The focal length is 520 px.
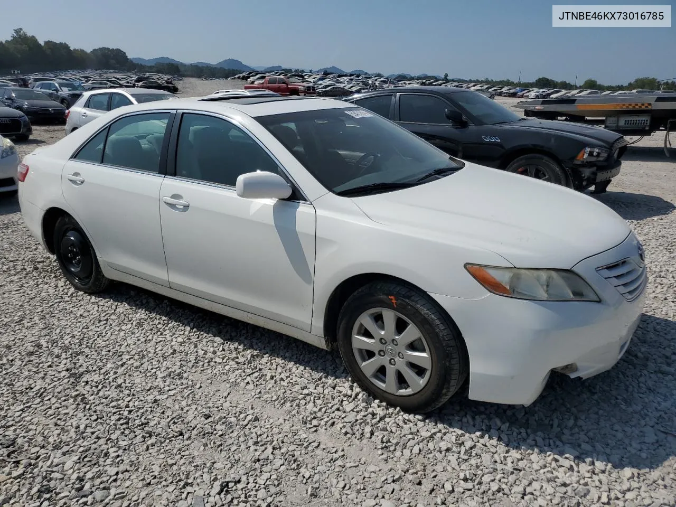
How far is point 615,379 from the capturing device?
3.13m

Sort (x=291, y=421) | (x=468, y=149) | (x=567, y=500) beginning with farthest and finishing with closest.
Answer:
(x=468, y=149) → (x=291, y=421) → (x=567, y=500)

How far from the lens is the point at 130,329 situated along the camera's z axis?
13.1 feet

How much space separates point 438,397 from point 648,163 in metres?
10.8

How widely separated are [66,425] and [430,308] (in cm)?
209

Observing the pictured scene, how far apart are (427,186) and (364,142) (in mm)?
653

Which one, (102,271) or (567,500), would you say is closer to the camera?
(567,500)

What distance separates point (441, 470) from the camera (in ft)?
8.18

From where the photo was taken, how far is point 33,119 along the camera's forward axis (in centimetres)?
1942

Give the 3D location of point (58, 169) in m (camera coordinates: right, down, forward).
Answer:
(-2.32, -0.70, 4.34)

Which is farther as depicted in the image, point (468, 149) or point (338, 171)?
point (468, 149)

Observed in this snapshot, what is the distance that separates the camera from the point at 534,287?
2418 mm

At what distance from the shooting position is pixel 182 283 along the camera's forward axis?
143 inches

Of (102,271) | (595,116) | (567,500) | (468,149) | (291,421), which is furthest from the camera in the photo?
(595,116)

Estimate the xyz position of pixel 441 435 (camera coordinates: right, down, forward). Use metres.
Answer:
(0.54, 0.95, 2.72)

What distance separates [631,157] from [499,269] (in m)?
11.8

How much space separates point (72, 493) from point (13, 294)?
113 inches

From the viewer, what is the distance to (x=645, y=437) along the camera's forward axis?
8.71 feet

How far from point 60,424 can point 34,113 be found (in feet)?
65.4

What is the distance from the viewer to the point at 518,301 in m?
2.39

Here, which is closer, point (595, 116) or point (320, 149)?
point (320, 149)

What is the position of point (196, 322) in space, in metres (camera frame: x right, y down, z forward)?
(-1.10, 0.54, 4.06)

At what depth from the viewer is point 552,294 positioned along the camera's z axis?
2.42m
